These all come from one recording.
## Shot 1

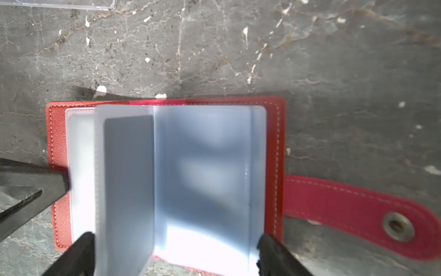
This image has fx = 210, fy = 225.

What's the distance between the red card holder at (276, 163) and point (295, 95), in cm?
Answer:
3.7 centimetres
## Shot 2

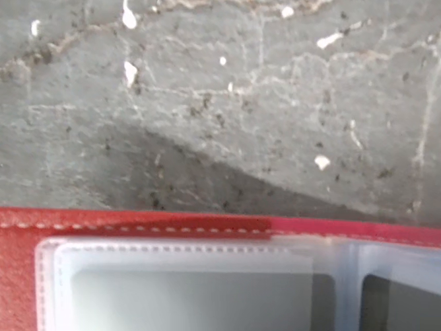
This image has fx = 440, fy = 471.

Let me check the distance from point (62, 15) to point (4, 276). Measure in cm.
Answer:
6.9 centimetres
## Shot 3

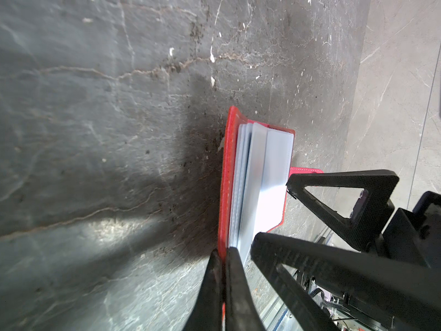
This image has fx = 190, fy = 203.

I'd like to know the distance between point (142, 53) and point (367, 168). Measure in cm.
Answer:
74.5 centimetres
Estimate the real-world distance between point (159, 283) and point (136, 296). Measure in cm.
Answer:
1.2 centimetres
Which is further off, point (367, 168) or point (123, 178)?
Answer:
Point (367, 168)
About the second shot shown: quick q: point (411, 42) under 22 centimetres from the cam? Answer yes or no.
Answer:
Yes
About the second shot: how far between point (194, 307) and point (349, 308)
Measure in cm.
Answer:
3.2 centimetres
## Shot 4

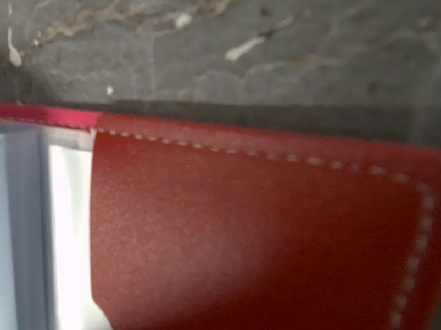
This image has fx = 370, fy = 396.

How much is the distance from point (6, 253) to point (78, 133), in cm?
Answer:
3.0 centimetres
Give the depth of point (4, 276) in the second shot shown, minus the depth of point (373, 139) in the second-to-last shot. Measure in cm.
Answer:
-49.2 centimetres
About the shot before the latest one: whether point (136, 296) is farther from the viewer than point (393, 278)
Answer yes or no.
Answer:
Yes
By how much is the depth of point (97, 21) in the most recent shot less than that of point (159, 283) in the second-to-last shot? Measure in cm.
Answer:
3.5 centimetres
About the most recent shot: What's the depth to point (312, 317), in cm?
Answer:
7.1 centimetres
